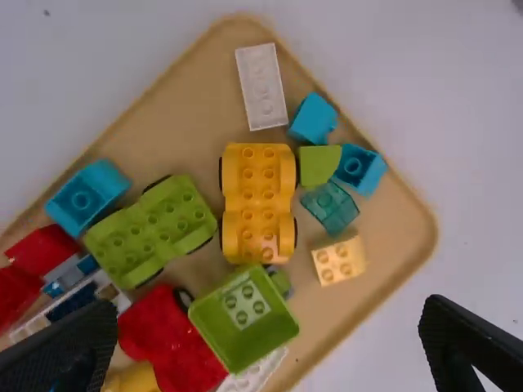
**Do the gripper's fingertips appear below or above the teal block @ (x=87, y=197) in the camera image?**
In the camera image, the gripper's fingertips are below the teal block @ (x=87, y=197).

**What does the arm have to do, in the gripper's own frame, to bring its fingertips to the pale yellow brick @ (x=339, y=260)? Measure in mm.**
The hand-frame displacement from the fingertips to the pale yellow brick @ (x=339, y=260) is 59 millimetres to the right, 92 millimetres down and 149 millimetres forward.

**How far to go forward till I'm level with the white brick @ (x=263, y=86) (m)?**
The forward distance from the fingertips along the tool axis to the white brick @ (x=263, y=86) is 0.203 metres.

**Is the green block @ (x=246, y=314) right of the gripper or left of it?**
Aligning the TCP with the green block @ (x=246, y=314) requires a shift to the left.

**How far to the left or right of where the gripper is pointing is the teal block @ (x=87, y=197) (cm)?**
The sideways correction needed to align the end effector with the teal block @ (x=87, y=197) is 14.0 centimetres to the left.

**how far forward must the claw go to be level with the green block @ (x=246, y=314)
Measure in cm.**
The gripper's remaining advance to be level with the green block @ (x=246, y=314) is 11.9 centimetres.

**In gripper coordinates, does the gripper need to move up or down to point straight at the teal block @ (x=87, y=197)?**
To aim directly at the teal block @ (x=87, y=197), the end effector must shift, in its own frame, down.

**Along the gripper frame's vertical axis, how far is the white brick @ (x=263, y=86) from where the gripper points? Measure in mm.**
The TCP, moving up or down in the gripper's own frame to center on the white brick @ (x=263, y=86), needs to go 41 millimetres up.

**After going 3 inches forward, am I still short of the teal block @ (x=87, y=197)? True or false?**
true

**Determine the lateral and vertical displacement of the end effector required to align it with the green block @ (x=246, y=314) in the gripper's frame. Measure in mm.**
To line the gripper up with the green block @ (x=246, y=314) in its own frame, it should move 18 millimetres to the left and 124 millimetres down.

